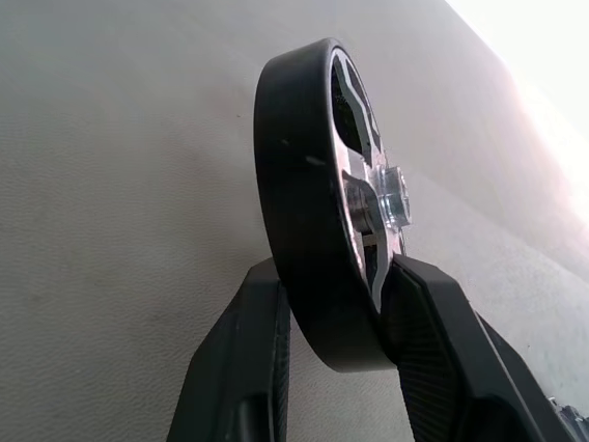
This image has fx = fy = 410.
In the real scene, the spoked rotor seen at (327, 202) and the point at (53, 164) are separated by 7.1 centimeters, point to point.
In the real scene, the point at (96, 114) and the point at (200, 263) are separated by 5.1 centimeters, point to point.
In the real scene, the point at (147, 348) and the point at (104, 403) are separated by 1.4 centimeters, point to point.
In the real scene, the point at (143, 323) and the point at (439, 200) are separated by 17.9 centimeters, point to point.
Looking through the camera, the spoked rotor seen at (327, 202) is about 6.9 centimeters away.
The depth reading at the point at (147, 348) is 9.1 centimeters.
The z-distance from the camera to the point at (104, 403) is 8.0 centimeters.
